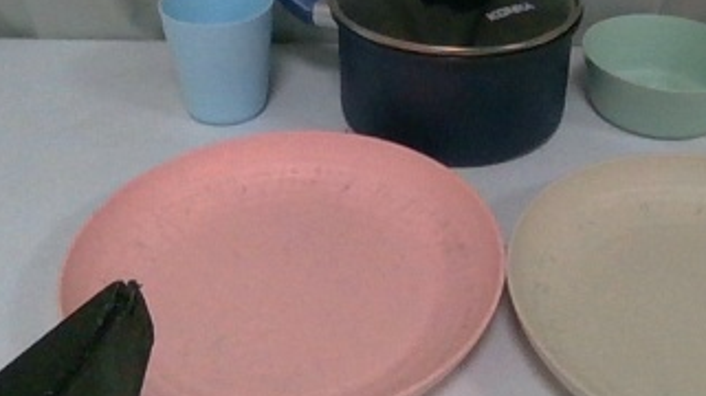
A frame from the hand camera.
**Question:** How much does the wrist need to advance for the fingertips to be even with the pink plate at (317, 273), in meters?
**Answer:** 0.296

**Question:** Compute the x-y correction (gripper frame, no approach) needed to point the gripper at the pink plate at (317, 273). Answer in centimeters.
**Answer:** left by 5.8 and down by 25.3

